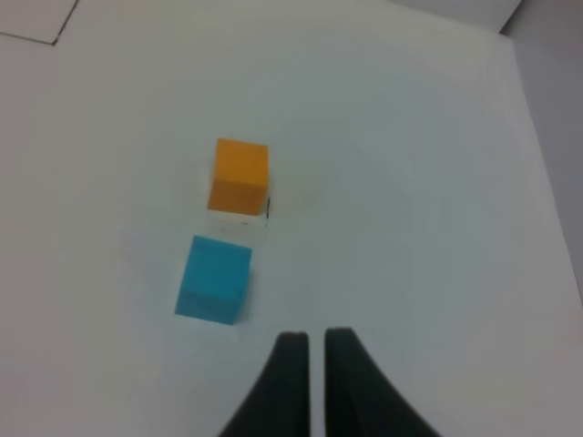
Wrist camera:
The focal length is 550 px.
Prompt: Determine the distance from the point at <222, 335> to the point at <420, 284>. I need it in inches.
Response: 6.7 inches

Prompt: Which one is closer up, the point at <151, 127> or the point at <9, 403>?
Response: the point at <9, 403>

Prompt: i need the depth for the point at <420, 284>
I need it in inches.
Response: 17.8 inches

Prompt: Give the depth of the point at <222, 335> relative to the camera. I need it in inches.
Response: 14.8 inches

